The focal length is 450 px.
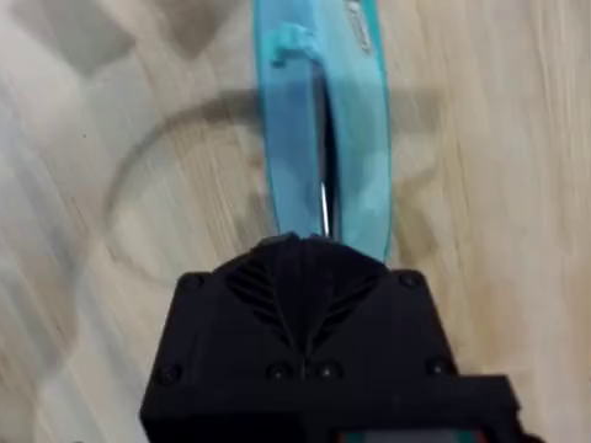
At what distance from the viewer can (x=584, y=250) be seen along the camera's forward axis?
0.371 metres

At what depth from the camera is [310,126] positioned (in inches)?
9.38

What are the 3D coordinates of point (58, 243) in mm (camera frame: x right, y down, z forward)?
(-177, 16, 338)

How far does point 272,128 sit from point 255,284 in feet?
0.567

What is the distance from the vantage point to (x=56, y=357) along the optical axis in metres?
0.364

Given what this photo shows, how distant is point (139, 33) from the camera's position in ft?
0.993

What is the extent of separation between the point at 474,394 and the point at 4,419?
1.350ft

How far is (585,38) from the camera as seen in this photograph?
32.4 cm

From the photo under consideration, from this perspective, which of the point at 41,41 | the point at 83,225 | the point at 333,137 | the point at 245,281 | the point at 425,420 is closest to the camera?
the point at 425,420

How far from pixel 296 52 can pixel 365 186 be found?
8.3cm

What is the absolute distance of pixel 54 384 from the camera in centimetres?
37.0

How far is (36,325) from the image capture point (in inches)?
13.96

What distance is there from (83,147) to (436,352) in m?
0.290

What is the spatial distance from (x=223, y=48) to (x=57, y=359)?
0.276 metres

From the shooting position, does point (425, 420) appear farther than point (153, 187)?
No

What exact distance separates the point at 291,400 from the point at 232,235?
0.251m

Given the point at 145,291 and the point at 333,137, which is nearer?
the point at 333,137

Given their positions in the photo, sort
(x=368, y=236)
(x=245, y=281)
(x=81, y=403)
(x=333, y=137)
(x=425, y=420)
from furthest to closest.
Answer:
(x=81, y=403) → (x=368, y=236) → (x=333, y=137) → (x=245, y=281) → (x=425, y=420)

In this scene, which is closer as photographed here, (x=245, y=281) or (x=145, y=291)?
(x=245, y=281)

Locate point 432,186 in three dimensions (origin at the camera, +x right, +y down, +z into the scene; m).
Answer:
(0.106, -0.027, 0.346)

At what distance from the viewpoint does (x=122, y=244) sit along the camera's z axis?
0.342 meters

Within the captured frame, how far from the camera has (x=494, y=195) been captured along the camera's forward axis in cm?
35.2

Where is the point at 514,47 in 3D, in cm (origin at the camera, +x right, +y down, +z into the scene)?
(15.8, -12.6, 32.2)
